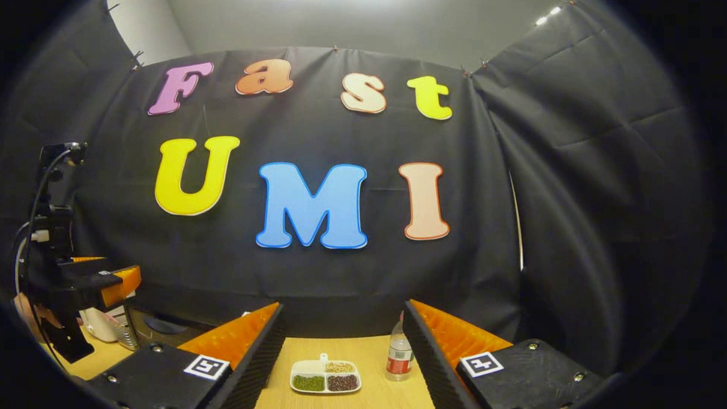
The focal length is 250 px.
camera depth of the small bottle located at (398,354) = 16.7 inches.
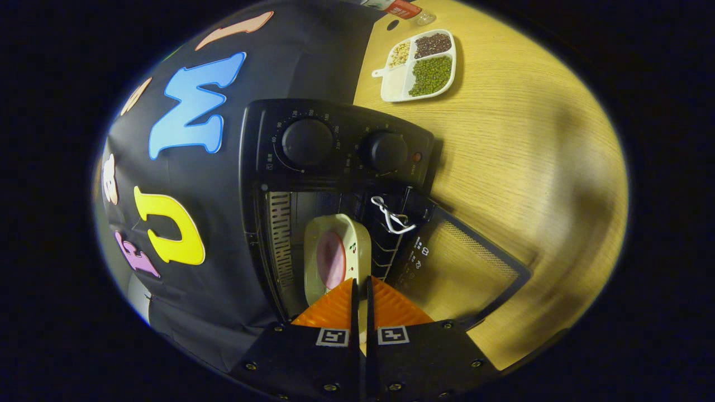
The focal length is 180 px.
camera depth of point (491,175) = 4.9 inches.
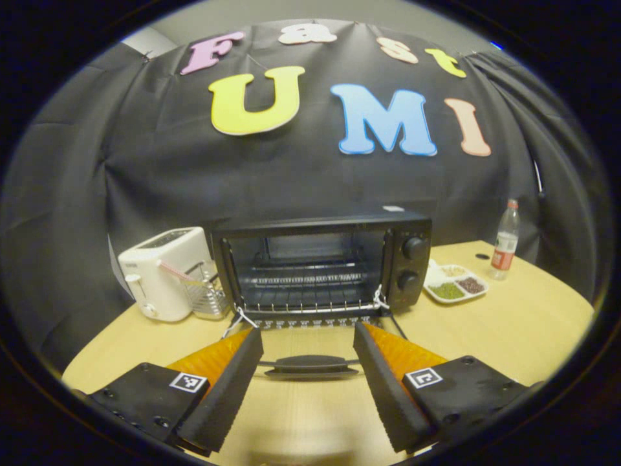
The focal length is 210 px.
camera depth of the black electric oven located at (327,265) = 17.9 inches.
